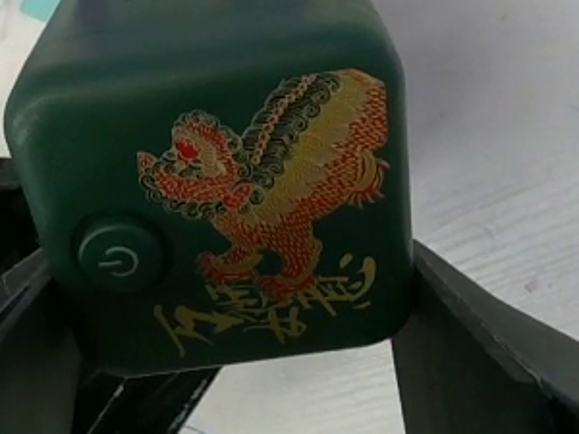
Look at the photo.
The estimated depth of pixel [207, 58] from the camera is 4.0in.
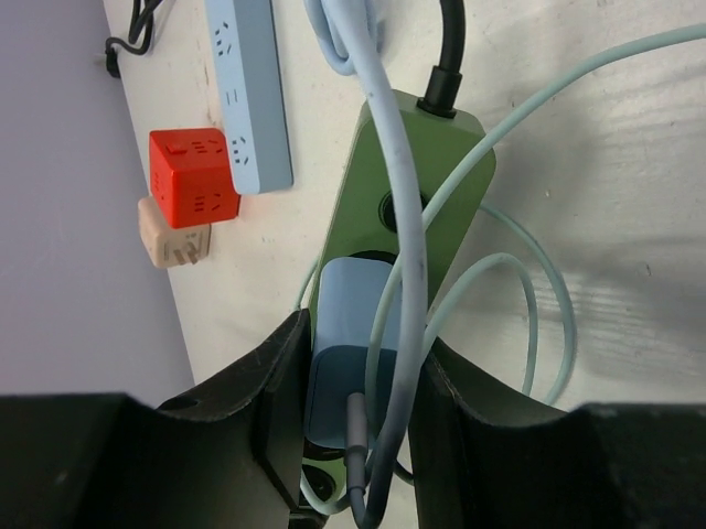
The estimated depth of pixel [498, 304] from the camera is 7.5in.
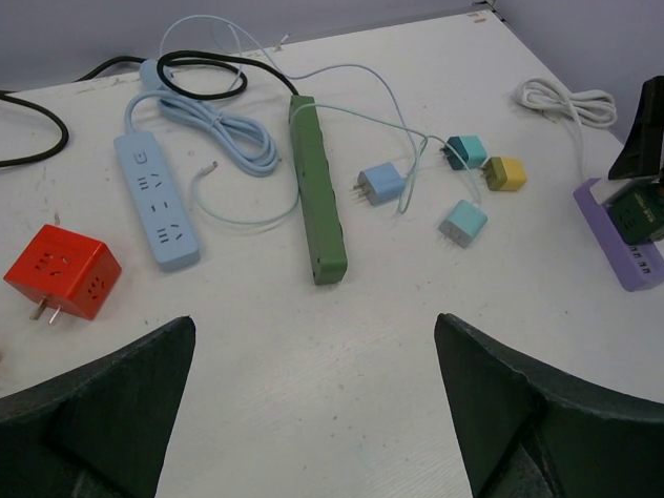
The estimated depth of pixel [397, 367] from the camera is 16.4in.
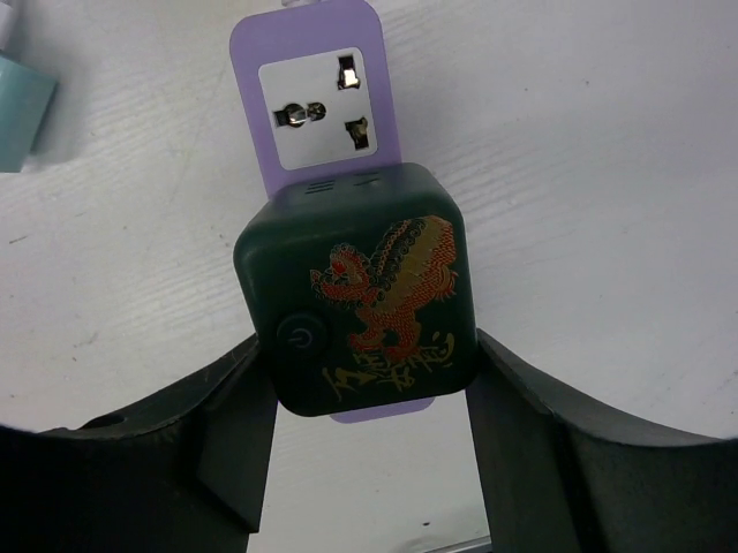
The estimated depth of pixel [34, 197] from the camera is 8.0in.
